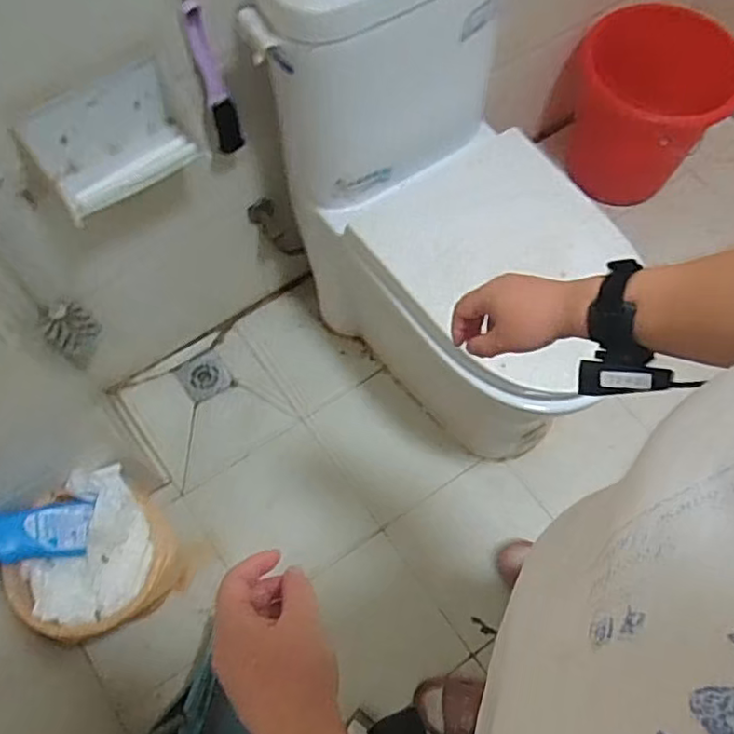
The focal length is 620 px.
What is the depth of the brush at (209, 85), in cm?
89.8
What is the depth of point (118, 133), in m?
0.804
